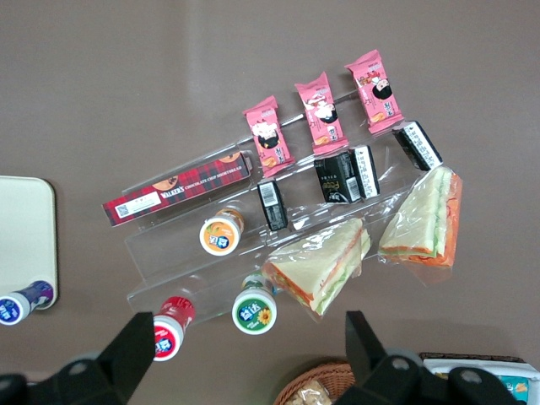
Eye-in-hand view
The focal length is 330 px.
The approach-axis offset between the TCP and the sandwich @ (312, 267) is 22.9 cm.
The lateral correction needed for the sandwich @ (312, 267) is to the right.
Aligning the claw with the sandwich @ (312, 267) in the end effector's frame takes 5.5 cm to the right and 5.4 cm down.
